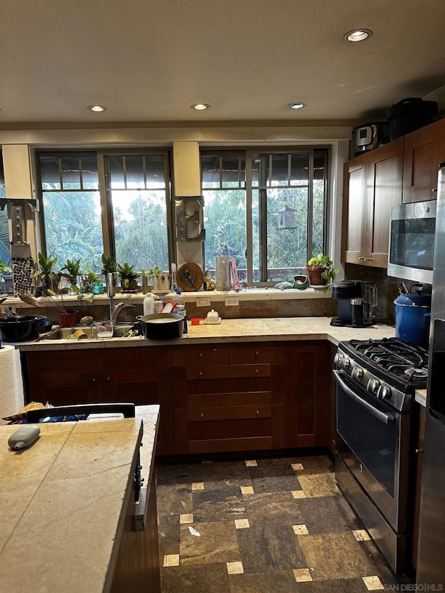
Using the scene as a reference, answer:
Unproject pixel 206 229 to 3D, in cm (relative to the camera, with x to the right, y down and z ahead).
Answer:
(-13, -57, 330)

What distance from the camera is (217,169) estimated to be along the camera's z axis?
3.27 m

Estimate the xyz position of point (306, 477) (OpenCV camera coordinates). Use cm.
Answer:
(56, 119, 252)

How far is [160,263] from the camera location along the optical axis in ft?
10.9

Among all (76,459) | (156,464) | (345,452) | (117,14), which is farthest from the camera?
(156,464)

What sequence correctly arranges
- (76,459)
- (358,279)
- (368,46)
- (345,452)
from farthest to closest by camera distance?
1. (358,279)
2. (345,452)
3. (368,46)
4. (76,459)

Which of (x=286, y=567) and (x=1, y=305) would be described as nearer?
(x=286, y=567)

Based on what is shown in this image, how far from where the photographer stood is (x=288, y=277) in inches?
135

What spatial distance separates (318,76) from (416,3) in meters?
0.69

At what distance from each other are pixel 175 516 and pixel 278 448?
87 cm

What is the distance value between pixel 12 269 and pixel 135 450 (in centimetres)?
275

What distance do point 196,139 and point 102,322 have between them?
1622mm

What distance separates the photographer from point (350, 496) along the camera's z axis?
2182mm

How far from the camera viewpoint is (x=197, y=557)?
1.88 meters

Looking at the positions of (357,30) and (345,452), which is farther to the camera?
(345,452)

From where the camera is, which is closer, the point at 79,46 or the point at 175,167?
the point at 79,46

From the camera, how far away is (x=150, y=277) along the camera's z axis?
3.17 meters

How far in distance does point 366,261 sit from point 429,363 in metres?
1.36

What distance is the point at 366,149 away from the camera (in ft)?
9.26

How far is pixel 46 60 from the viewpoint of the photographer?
6.40 ft

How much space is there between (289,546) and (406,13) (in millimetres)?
2522

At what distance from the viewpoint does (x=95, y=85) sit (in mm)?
2248

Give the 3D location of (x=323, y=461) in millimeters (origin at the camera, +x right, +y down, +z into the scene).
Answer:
(709, 1159, 2684)
